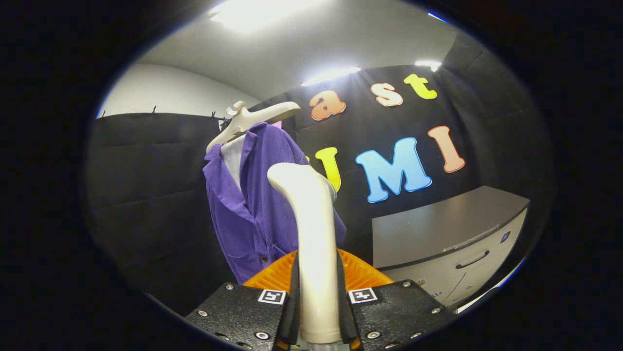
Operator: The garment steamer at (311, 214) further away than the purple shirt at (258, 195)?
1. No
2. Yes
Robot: 1
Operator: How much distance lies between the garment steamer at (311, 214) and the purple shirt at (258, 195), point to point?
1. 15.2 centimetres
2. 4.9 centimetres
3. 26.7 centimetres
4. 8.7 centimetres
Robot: 3
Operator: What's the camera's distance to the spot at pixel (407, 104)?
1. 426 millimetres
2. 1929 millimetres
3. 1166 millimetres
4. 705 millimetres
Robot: 4
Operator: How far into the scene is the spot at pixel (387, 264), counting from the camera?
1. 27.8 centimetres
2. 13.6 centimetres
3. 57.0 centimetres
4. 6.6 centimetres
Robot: 1
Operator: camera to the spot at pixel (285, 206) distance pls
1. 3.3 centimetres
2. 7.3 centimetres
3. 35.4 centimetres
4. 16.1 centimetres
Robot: 3
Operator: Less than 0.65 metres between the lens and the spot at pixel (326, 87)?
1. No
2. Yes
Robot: 1
